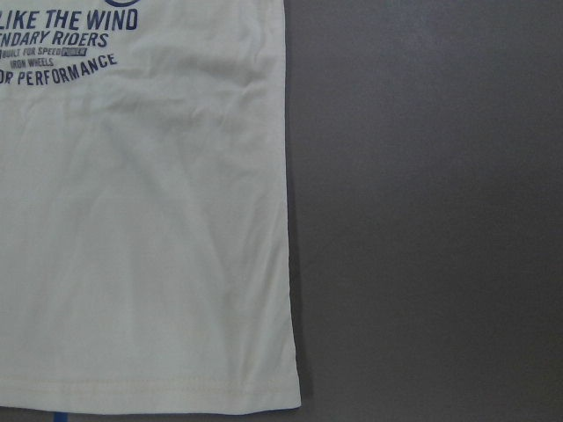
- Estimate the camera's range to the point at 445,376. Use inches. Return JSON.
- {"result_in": 10.0}
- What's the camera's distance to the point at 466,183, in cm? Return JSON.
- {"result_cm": 27.0}
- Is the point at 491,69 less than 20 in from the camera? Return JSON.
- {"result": true}
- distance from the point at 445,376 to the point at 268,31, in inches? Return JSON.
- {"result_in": 10.4}
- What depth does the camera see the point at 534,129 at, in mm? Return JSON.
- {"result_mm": 271}
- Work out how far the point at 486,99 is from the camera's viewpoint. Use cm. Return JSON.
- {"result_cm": 27.6}
